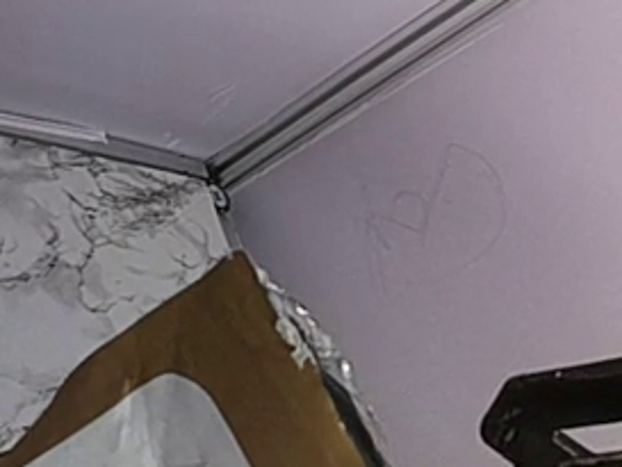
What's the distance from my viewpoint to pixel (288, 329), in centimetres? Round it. ~15cm
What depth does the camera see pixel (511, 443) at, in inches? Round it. ~6in
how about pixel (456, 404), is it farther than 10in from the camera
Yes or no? yes
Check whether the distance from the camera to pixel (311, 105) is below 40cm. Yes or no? no
